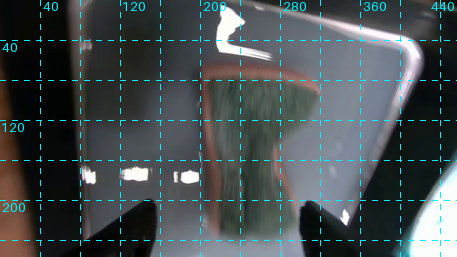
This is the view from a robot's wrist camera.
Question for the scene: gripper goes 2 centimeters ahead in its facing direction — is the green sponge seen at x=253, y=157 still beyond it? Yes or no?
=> yes
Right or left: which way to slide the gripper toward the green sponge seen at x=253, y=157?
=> right
